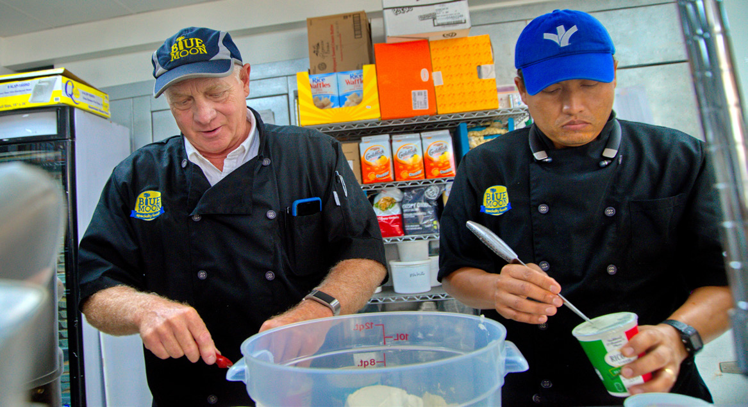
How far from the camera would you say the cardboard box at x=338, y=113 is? 2232 mm
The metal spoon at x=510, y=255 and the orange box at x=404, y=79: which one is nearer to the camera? The metal spoon
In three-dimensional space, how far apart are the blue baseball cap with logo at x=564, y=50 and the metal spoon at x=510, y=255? 406 mm
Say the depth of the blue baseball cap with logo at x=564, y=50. 999 mm
